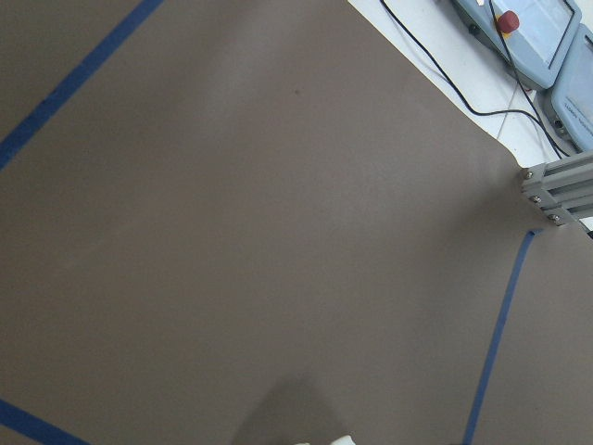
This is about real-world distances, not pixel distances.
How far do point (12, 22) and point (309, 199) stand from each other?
225mm

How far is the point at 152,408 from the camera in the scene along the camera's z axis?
26.0 cm

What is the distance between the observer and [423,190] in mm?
392

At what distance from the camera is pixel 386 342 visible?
0.343m

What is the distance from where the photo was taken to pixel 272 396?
294 millimetres

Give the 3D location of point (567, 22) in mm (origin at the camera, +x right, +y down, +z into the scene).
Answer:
(453, -339, 716)

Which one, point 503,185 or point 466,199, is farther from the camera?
point 503,185

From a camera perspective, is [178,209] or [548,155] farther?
[548,155]

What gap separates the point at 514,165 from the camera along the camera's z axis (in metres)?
0.454

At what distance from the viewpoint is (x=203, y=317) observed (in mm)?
283

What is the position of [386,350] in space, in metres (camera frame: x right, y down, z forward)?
(0.071, 0.100, 0.342)

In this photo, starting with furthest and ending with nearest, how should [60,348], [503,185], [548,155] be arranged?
1. [548,155]
2. [503,185]
3. [60,348]

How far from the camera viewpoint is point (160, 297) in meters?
0.274

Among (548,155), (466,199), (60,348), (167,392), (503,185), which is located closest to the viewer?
(60,348)

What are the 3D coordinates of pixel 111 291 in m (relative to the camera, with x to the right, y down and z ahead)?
(-0.113, 0.040, 0.262)

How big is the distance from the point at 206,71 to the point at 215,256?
13.7 centimetres

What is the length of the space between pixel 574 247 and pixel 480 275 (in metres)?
0.155

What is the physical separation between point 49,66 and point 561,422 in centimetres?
52.4

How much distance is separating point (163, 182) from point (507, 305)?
0.333 meters

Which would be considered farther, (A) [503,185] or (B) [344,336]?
(A) [503,185]

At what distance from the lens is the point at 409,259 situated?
36.9cm

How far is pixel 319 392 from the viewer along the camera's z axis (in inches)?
12.18

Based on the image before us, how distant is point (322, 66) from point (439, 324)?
243mm
